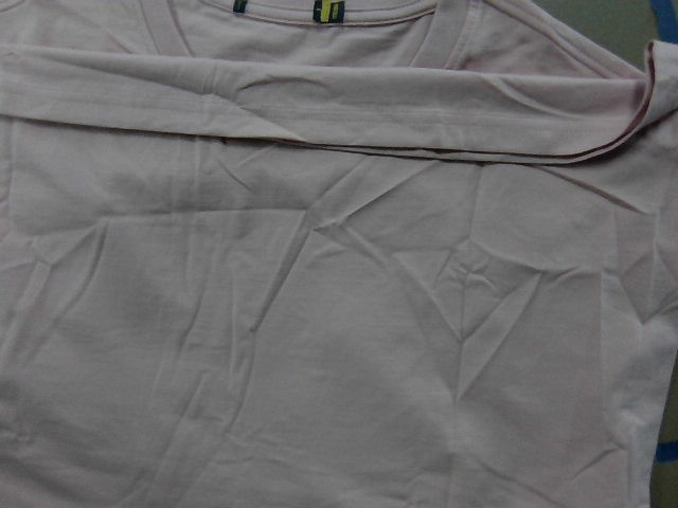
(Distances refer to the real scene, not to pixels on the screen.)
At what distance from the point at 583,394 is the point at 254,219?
19.9 cm

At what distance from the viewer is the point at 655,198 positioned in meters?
0.249

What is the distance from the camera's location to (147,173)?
284 mm

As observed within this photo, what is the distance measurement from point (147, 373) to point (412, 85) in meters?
0.222

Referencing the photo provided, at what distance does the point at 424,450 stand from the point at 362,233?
0.123 metres

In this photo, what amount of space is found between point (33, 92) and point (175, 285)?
0.145 m

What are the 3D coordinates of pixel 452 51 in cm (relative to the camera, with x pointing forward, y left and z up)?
(26.1, -6.0, 10.7)

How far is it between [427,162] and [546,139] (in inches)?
2.44

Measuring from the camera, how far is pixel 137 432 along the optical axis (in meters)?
0.287

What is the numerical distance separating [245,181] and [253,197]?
0.010 meters

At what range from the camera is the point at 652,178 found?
0.249 meters

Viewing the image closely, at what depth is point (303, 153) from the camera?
0.895ft

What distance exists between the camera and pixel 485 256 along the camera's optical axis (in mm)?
261

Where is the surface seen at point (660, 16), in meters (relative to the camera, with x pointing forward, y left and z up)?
(0.248, -0.163, 0.120)

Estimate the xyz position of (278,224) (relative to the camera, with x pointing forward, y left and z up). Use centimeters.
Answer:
(27.5, 3.5, 1.5)

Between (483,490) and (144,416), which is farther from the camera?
(144,416)

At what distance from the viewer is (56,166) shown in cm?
29.1

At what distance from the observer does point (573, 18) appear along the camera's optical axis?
25.3 cm

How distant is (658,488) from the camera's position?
25.1cm

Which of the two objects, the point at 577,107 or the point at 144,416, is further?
the point at 144,416

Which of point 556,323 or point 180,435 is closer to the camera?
point 556,323
